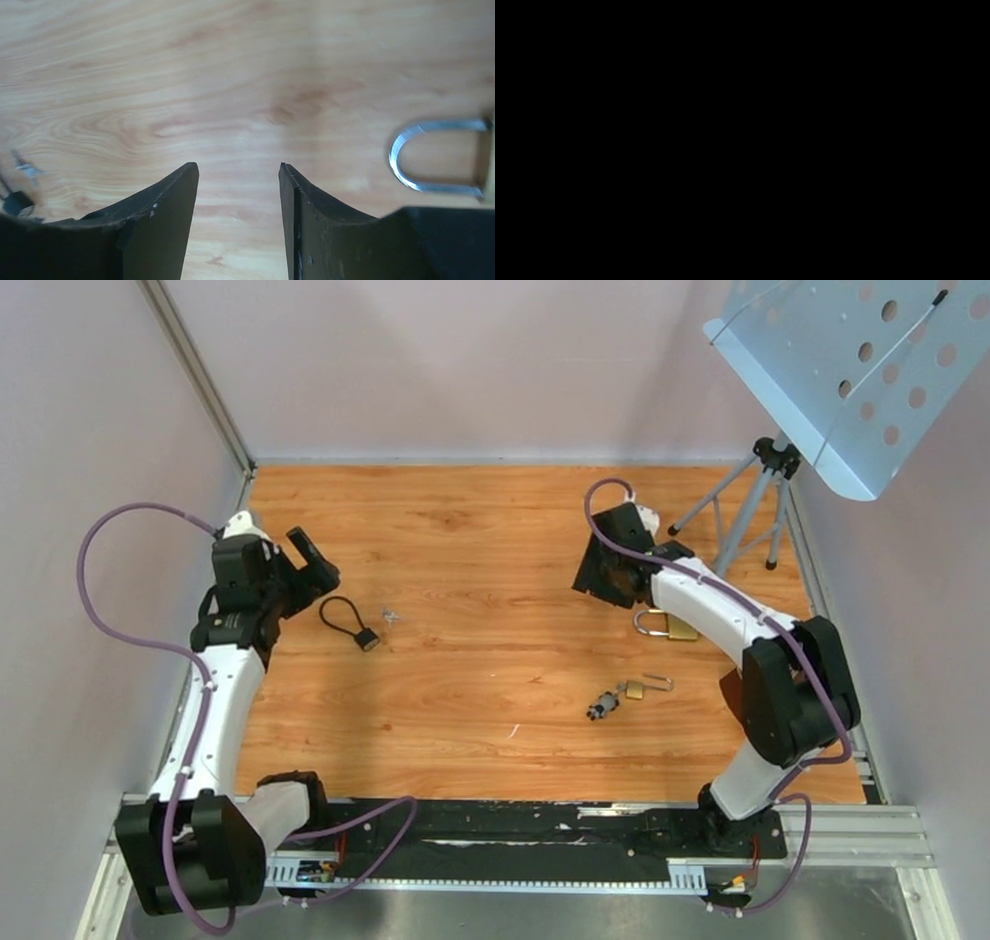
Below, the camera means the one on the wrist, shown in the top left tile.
whats the distance gripper tips -> the brass padlock at (434, 154)
[inches] Tell me briefly.
=> 6.3 in in a straight line.
